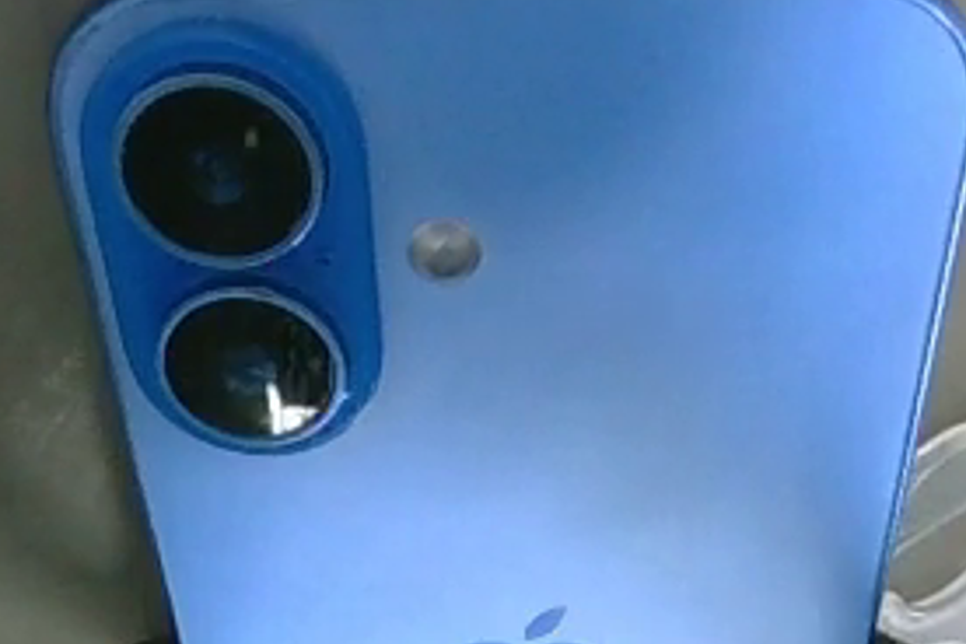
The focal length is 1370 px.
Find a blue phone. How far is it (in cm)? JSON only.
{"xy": [523, 267], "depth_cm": 10.8}
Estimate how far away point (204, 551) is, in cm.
12.6
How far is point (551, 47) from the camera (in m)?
0.10
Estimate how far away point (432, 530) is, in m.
0.12
